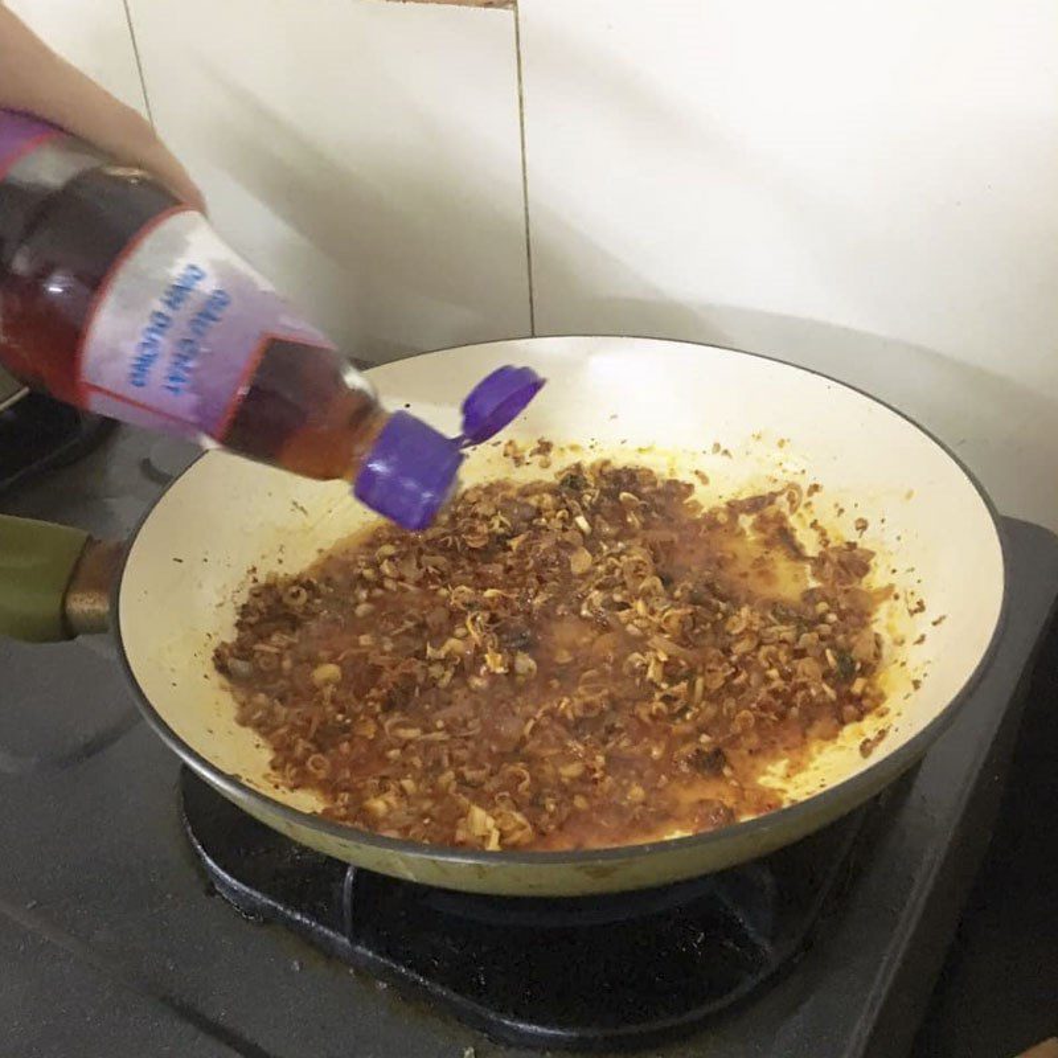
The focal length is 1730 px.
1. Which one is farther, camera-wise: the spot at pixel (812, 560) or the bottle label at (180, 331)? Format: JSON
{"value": "spot at pixel (812, 560)"}
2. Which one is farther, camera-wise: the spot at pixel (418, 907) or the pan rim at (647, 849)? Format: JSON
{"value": "spot at pixel (418, 907)"}
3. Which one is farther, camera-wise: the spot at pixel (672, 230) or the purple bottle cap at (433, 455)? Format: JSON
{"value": "spot at pixel (672, 230)"}
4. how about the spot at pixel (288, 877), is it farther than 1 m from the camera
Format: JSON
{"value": false}
